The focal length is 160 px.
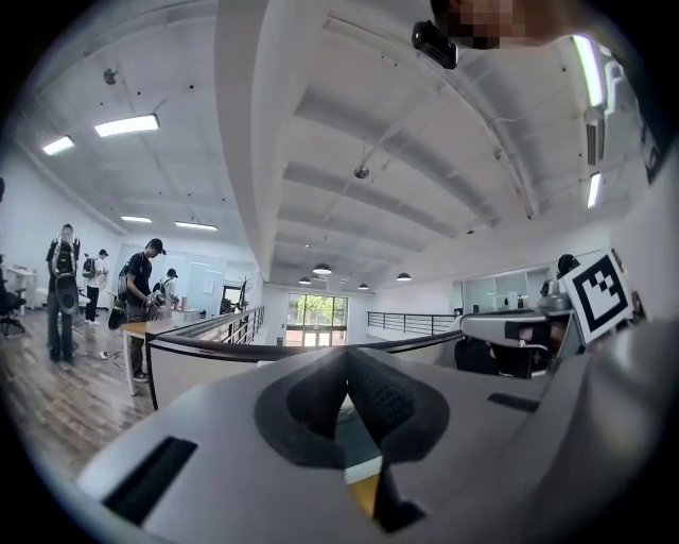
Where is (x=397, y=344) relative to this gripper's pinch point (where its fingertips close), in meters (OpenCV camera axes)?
(0.289, 0.363, 0.697)

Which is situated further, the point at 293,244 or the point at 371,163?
the point at 293,244

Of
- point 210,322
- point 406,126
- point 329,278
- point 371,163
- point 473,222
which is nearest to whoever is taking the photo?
point 210,322

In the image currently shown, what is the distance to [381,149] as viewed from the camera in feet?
6.764

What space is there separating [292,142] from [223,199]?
7.937 ft

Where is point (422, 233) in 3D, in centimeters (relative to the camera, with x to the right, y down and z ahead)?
(251.1, -114.0, 467.9)

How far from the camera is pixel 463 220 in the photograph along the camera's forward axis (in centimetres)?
382.5

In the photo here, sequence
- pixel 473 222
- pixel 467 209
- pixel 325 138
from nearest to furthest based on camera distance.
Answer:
pixel 325 138, pixel 467 209, pixel 473 222

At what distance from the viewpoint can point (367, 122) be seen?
5.905ft

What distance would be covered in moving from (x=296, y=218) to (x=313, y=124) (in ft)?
7.953

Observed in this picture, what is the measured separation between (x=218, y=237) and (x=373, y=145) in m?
4.511

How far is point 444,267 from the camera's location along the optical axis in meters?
4.808

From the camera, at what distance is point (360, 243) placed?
529.1 cm

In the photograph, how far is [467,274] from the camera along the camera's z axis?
4.165 metres

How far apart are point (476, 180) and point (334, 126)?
288.6 cm

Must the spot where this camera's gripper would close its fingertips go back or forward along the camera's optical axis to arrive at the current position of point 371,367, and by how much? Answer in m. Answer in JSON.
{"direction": "back", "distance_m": 0.031}

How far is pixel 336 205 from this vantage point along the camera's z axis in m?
3.705

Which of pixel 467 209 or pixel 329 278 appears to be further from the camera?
pixel 329 278

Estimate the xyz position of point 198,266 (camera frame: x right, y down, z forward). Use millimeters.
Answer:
(-4030, -87, 3567)

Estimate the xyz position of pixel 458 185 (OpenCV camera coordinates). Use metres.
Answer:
(2.423, -1.761, 2.691)

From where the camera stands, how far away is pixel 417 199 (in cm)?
337.2

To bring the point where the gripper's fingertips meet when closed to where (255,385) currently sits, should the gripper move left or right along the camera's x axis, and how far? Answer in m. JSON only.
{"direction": "left", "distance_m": 0.047}

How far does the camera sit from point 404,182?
114.64 inches

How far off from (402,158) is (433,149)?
22.02 inches

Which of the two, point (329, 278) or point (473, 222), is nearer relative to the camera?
point (473, 222)

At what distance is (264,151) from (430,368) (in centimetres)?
173.6

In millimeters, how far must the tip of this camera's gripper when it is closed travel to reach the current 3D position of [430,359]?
1001
